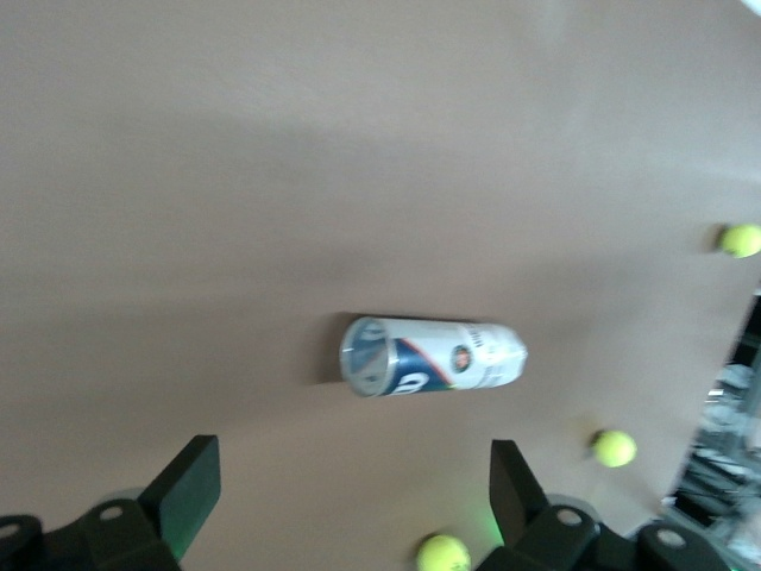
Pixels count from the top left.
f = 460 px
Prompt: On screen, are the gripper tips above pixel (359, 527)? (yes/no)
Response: yes

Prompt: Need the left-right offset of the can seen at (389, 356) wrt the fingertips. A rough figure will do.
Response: 14 millimetres to the right

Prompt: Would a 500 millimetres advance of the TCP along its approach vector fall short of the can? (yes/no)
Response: no

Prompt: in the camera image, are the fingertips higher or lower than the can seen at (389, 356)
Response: lower

